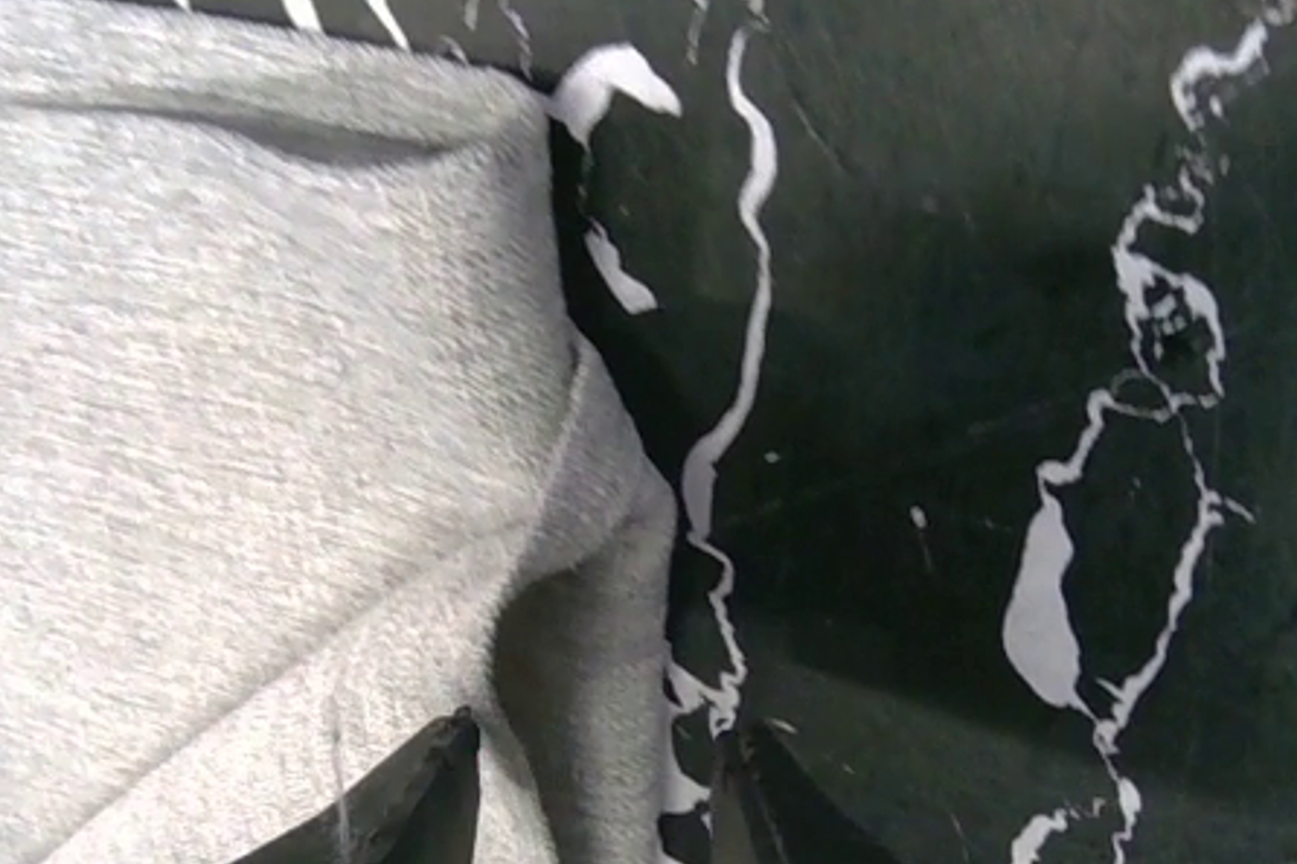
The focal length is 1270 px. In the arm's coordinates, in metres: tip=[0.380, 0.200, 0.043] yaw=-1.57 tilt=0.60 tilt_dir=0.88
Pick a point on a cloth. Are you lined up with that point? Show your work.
Cloth: at (27, 295)
Spot straight below the gripper: (687, 638)
Error right in the picture ≈ -0.112 m
Error up in the picture ≈ 0.035 m
Picture right, in the arm's axes = (cos(yaw), sin(yaw)) = (cos(-1.57), sin(-1.57)) = (0.001, -1.000)
Picture up, in the arm's axes = (-sin(yaw), cos(yaw)) = (1.000, 0.001)
Move = error right * picture right + error up * picture up = -0.112 * (0.001, -1.000) + 0.035 * (1.000, 0.001) = (0.035, 0.112) m
Target = tip + move = (0.380, 0.200) + (0.035, 0.112) = (0.415, 0.312) m
Length of the move = sqrt(0.035^2 + 0.112^2) = 0.117 m
Lined up (within 0.02 m)? 0.117 >= 0.02, so no
